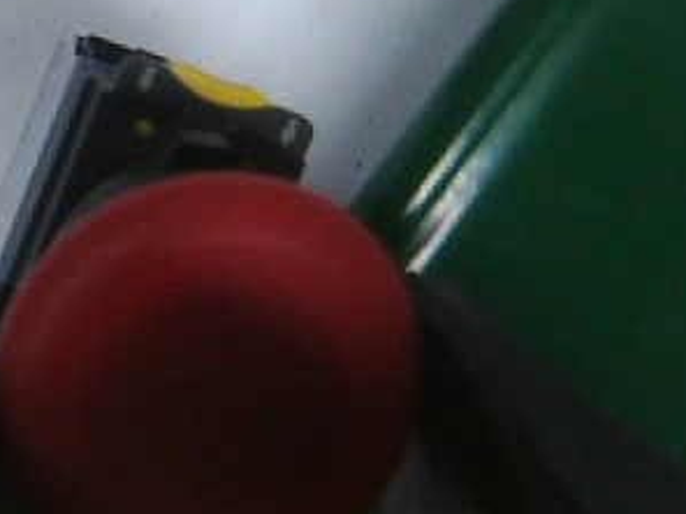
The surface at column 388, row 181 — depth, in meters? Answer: About 0.197 meters.
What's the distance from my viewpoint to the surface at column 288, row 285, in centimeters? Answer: About 10.3 centimeters.
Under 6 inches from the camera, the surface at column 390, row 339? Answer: Yes.
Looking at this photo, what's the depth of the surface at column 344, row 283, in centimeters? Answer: About 10.6 centimeters.
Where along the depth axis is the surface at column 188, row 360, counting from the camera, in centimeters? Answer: About 10.2 centimeters.
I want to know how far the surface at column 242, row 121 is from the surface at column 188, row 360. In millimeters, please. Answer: About 49 millimeters.
